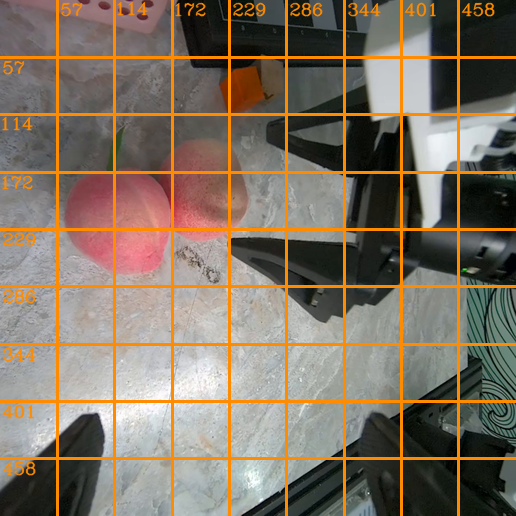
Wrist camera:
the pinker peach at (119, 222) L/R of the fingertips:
left
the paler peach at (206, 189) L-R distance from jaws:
1.8cm left
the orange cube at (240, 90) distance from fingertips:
28.9cm
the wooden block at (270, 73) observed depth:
30.2cm
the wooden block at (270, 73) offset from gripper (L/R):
4.4cm right
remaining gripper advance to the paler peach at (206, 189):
17.1cm
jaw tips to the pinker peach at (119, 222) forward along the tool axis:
13.3cm
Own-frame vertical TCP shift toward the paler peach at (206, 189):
up
